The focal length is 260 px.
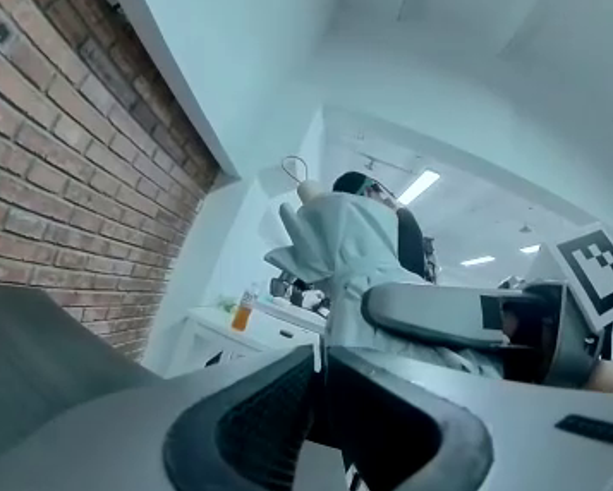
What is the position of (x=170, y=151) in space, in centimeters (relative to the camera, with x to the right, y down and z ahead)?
(-51.6, -34.3, 88.8)

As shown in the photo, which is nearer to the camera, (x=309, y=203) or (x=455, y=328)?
(x=455, y=328)

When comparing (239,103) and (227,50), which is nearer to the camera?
(227,50)

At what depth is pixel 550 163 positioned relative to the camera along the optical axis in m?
1.39

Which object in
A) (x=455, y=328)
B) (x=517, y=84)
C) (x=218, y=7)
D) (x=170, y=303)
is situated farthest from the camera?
(x=517, y=84)

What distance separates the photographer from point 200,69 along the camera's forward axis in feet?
2.12

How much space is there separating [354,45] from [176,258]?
1.84m

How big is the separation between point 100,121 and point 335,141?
321.9cm

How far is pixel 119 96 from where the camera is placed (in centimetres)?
56.4

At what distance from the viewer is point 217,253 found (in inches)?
48.63

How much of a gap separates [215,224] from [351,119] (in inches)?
42.63

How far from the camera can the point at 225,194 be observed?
128.6 cm

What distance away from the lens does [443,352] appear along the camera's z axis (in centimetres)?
12.6

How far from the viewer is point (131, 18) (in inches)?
16.28

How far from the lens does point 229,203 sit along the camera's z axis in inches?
50.31

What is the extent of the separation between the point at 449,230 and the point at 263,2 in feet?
15.16

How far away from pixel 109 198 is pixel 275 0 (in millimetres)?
978

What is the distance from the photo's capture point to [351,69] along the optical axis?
4.969ft

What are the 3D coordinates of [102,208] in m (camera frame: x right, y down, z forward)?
(-0.617, -0.099, 0.675)

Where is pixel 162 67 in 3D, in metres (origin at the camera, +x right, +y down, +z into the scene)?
(-0.413, -0.485, 0.583)

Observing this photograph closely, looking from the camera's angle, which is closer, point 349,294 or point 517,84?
point 349,294

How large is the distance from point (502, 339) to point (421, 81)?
194.2 centimetres

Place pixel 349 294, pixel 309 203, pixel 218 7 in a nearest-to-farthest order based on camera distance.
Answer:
1. pixel 349 294
2. pixel 309 203
3. pixel 218 7
